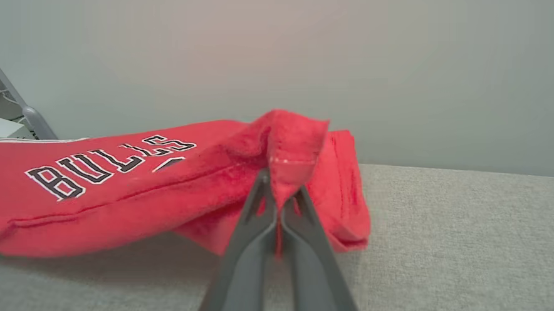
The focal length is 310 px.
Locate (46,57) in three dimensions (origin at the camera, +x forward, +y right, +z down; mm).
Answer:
(520, -409, -174)

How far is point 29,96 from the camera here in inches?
23.87

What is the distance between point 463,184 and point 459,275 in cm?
9.3

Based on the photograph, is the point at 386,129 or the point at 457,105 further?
the point at 386,129

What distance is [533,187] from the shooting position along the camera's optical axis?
255 mm

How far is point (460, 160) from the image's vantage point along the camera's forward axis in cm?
47.9

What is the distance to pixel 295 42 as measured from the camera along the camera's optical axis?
1.337 ft

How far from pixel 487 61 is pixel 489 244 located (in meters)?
0.262

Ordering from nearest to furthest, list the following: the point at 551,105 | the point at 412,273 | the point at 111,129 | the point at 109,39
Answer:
the point at 412,273 → the point at 551,105 → the point at 109,39 → the point at 111,129

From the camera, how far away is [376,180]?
0.271 m

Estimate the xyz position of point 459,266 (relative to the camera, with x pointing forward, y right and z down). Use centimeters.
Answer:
(20.0, 11.7, 7.2)

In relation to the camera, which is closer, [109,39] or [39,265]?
[39,265]

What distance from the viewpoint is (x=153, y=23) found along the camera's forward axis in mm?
430

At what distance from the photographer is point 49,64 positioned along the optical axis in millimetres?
529

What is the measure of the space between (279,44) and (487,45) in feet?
0.822

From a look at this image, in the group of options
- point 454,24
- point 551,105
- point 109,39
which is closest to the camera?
point 454,24

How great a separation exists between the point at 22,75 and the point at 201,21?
41.9 centimetres

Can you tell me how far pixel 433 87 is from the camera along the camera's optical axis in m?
0.410

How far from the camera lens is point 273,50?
42.2 cm

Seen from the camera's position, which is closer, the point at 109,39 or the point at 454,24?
the point at 454,24

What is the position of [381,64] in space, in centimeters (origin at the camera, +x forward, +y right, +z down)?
(40.3, 13.6, -12.0)

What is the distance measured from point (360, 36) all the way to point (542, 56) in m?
0.210

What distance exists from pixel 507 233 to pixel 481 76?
248 millimetres
